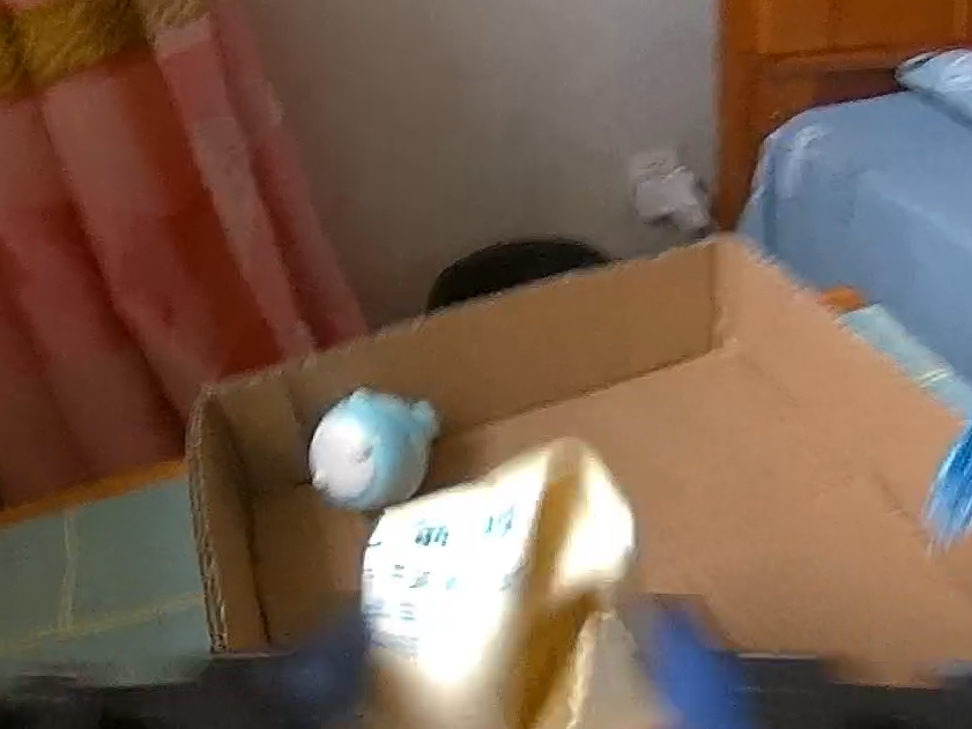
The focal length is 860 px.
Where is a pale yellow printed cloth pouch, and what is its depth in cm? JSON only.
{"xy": [521, 592], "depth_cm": 12.2}
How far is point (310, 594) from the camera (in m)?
0.324
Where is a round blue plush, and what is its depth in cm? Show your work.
Pixel: (368, 453)
Opposite edges: (358, 512), (383, 393)
Size in pixels = √((383 − 358)² + (512 − 393)²) = 122 px
True size ≈ 4.9 cm
Distance from the camera = focal length × true size / size in pixels = 860 × 4.9 / 122 = 34.5 cm
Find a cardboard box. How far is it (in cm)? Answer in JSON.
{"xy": [822, 441], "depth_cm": 36.2}
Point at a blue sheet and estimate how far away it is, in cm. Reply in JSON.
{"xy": [903, 210], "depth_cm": 82.1}
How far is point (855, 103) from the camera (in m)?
1.020
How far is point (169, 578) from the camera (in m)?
0.350
